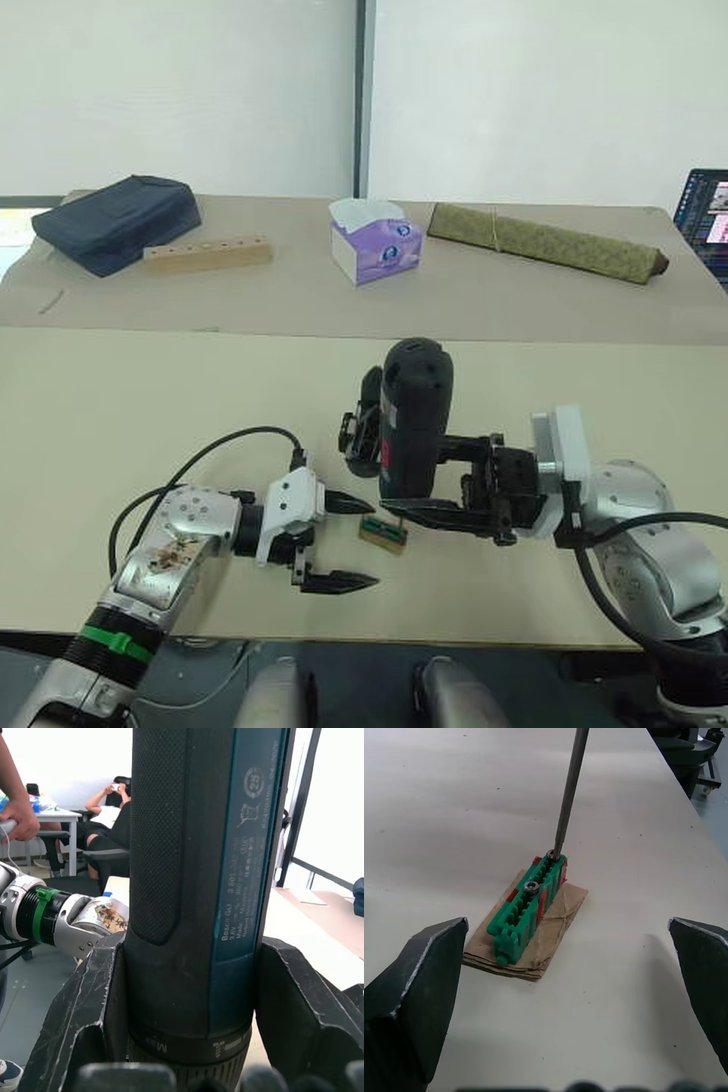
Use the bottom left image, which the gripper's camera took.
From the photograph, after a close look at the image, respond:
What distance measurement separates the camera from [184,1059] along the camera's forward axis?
0.252 ft

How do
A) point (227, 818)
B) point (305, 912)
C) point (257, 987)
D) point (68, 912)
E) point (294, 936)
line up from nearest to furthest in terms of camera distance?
1. point (227, 818)
2. point (257, 987)
3. point (68, 912)
4. point (294, 936)
5. point (305, 912)

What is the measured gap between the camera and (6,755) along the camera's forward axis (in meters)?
0.702

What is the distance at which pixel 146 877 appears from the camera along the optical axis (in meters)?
0.067

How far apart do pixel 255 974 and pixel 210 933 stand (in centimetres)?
2.2

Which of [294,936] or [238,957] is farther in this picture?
[294,936]

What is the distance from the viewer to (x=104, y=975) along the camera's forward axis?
0.066 meters

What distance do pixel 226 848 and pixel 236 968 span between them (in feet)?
0.096

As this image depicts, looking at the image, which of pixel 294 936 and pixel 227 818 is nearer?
pixel 227 818

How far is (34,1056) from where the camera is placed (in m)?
0.053

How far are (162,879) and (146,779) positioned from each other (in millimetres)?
21

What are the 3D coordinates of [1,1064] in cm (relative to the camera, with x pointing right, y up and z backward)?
(-54.2, -46.5, -86.3)

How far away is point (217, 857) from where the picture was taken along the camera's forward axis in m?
0.061

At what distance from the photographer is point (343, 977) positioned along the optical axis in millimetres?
397

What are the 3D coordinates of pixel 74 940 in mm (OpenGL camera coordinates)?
(-98, -28, -269)

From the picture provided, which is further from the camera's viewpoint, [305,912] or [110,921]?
[305,912]

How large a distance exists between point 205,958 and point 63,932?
0.758 feet

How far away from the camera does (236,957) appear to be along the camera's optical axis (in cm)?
7.2

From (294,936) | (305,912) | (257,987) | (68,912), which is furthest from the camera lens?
(305,912)

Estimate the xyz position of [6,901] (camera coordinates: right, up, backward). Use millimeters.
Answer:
(-164, 8, -271)

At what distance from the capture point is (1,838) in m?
0.659

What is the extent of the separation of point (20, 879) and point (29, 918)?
45 mm
